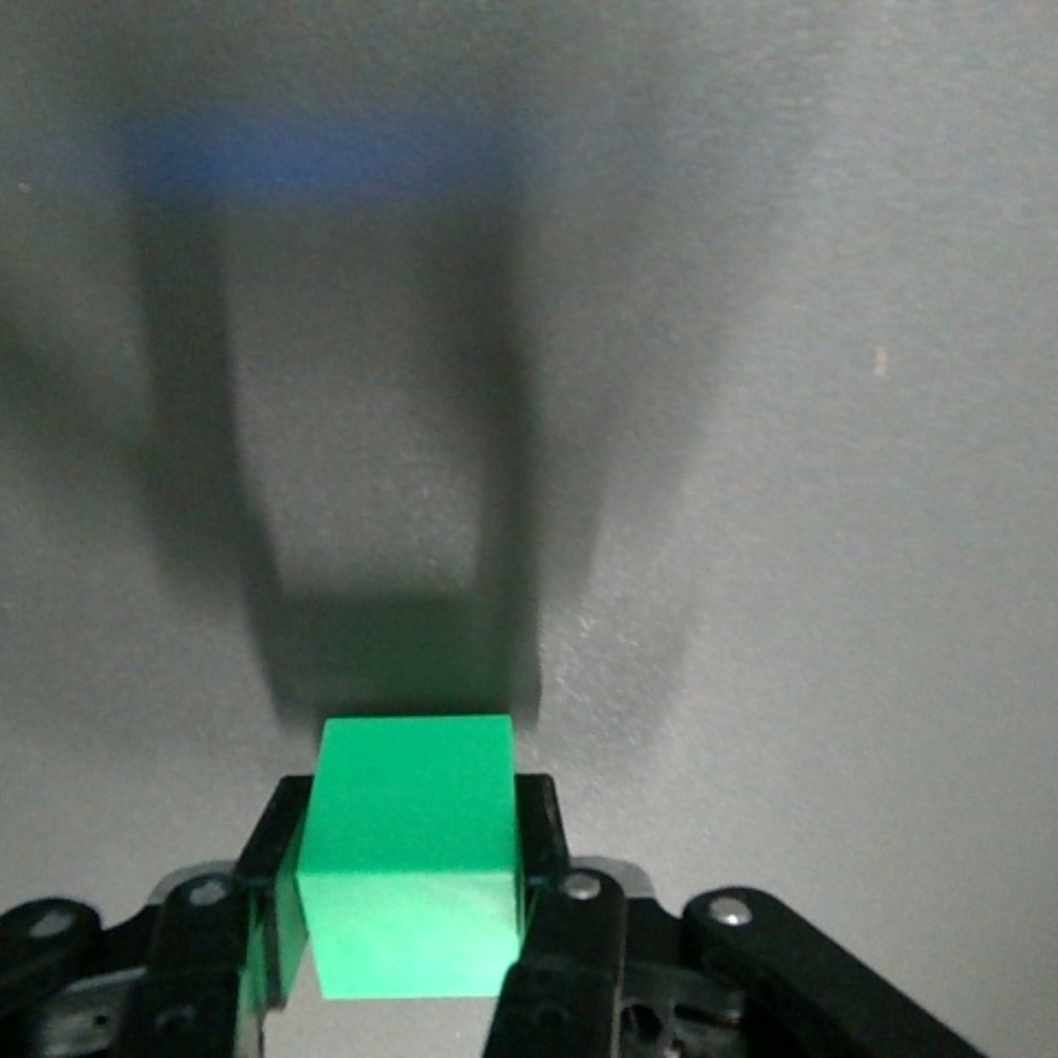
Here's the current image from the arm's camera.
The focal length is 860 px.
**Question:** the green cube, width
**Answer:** ~3.4 centimeters

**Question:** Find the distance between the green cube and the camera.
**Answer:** ~13.3 centimeters

